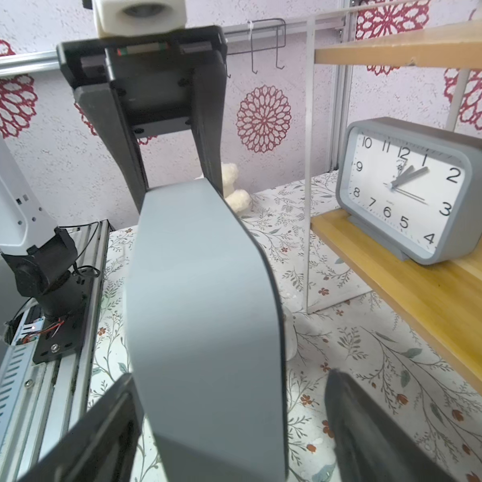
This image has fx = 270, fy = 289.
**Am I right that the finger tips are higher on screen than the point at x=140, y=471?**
Yes.

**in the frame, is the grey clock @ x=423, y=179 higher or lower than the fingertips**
The grey clock @ x=423, y=179 is higher in the frame.

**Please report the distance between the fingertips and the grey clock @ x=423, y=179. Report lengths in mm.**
My estimate: 242 millimetres.

